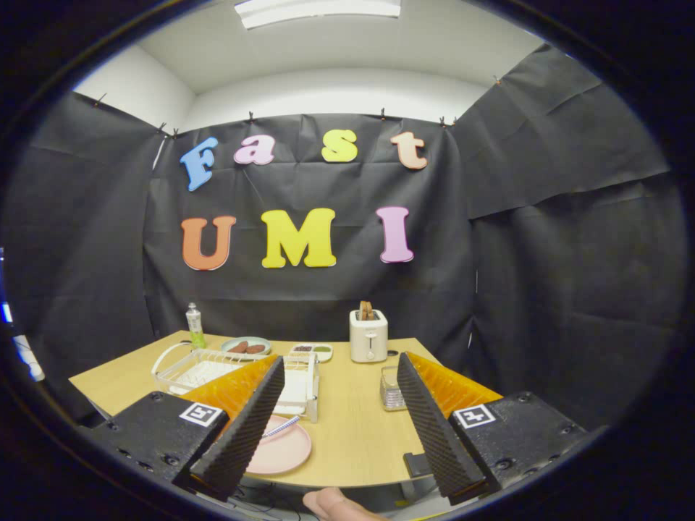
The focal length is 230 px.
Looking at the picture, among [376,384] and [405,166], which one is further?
[405,166]

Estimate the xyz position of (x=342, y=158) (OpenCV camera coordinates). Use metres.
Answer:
(-0.027, -0.593, 1.082)

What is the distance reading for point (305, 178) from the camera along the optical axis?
106.2 cm

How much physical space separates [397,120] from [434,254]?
922 mm

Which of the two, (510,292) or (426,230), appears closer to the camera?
(510,292)

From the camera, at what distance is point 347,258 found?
1059 millimetres

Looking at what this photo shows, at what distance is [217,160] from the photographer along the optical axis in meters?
1.017

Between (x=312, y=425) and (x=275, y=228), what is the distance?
3.034 feet

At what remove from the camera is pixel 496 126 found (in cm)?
71.8

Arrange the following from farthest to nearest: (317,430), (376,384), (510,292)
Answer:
(510,292) → (376,384) → (317,430)

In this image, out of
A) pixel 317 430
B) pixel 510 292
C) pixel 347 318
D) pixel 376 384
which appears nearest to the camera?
pixel 317 430

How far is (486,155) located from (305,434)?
4.326ft

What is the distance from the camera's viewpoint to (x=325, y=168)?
107.2 cm

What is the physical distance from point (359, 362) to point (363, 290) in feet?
1.338

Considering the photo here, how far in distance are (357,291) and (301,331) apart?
1.105ft

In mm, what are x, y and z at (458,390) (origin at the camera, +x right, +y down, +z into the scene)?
(54, 71, 86)

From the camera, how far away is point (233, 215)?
40.36 inches

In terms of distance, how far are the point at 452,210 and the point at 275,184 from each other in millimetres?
887

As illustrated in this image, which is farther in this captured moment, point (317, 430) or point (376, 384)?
point (376, 384)

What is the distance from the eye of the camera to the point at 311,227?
1.058 metres

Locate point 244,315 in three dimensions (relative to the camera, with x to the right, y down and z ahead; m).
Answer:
(-0.489, 0.298, 1.002)

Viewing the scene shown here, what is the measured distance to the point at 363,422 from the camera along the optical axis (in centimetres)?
36.6

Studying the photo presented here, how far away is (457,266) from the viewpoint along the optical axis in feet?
3.448
